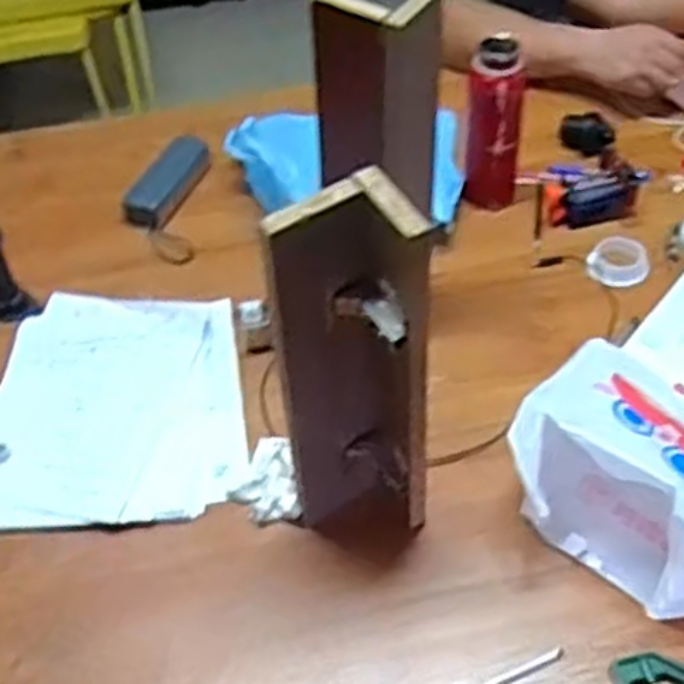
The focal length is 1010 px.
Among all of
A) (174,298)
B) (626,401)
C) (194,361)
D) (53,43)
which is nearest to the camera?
(626,401)

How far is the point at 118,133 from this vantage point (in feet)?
4.925

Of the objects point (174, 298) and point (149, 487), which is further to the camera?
point (174, 298)

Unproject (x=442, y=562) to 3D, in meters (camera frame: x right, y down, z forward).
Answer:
(0.097, 0.214, 0.972)

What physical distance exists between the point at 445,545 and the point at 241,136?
23.74 inches

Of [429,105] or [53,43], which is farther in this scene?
[53,43]

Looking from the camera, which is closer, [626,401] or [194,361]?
[626,401]

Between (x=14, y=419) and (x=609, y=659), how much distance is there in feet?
2.159

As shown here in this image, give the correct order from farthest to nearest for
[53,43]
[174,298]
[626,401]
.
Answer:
1. [53,43]
2. [174,298]
3. [626,401]

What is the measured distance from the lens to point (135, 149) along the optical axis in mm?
1474

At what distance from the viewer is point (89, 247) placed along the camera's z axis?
1334mm

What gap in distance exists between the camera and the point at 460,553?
0.978 m

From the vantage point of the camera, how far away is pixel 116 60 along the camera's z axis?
2.385 metres

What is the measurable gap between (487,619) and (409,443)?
7.29 inches

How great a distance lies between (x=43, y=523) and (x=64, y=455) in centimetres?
8.7

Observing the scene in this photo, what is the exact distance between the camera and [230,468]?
1.053 metres

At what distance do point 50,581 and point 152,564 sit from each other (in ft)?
0.320

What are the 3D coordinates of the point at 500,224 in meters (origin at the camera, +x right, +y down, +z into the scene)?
(0.203, -0.150, 1.290)

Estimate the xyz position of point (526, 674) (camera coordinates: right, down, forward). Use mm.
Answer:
(164, 297, 891)

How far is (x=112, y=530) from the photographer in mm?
1000

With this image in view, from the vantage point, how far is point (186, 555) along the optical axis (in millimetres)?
981

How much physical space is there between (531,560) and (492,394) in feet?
0.669

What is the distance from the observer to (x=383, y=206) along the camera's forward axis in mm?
736
